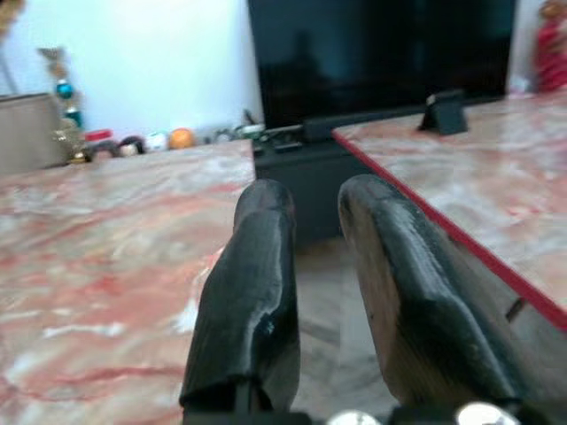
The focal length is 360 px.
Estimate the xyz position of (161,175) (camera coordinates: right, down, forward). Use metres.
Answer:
(-0.235, -0.066, 0.692)

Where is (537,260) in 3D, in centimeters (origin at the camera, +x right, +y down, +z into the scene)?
(21.9, 4.4, 31.1)

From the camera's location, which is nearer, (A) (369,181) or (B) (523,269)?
(A) (369,181)

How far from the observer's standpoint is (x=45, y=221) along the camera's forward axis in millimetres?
534

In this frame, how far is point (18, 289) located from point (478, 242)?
46.3 cm

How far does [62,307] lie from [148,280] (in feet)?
0.25

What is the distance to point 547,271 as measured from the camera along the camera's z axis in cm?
29.6

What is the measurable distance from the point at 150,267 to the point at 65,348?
0.11 meters

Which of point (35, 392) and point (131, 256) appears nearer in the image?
point (35, 392)

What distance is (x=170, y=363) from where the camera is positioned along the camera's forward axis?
25.2 centimetres

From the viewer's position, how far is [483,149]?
61.8 cm

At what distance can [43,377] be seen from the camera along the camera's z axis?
0.25 meters

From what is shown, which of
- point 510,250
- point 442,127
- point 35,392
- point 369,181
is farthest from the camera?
point 442,127

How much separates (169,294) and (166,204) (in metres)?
0.24

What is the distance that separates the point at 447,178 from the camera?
0.51 m

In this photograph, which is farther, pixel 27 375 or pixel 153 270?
pixel 153 270

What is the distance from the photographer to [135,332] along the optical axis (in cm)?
28.5

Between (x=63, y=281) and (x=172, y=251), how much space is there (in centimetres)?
11.0

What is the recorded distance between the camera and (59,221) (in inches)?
20.72

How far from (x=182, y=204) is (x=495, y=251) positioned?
1.326 ft

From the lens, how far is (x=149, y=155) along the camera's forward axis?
0.87 meters

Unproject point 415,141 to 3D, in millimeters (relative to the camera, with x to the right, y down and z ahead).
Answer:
(264, -138, 722)

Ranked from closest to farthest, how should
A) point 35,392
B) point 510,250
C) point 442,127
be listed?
1. point 35,392
2. point 510,250
3. point 442,127
